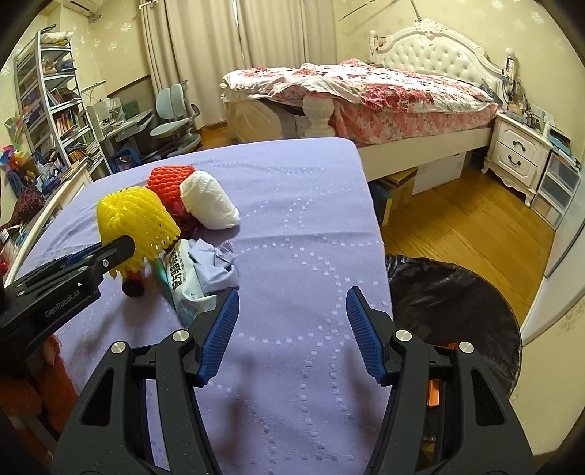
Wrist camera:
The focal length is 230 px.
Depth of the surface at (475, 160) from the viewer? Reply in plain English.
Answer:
I'd estimate 141.3 cm.
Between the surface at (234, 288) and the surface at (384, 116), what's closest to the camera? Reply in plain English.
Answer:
The surface at (234, 288) is closer.
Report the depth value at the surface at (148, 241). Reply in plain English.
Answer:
About 15.7 cm from the camera.
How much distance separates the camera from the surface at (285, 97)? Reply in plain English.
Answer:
Depth: 65.1 cm.
